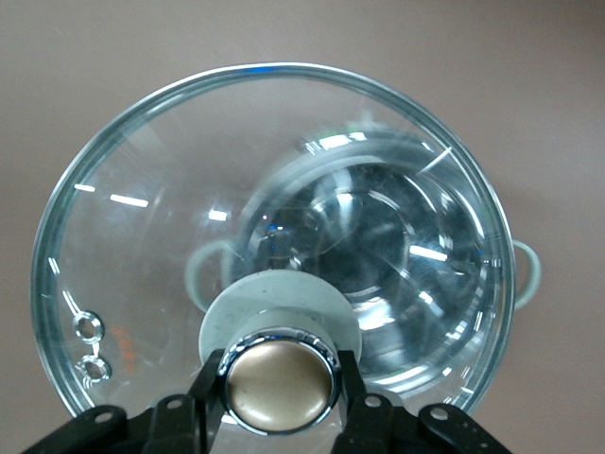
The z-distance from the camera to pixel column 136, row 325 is two hundred seven millimetres.
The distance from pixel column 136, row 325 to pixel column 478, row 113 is three hundred ninety-two millimetres.
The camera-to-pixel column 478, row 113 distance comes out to four hundred one millimetres.
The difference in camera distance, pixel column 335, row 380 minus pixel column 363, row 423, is thirty-three millimetres.
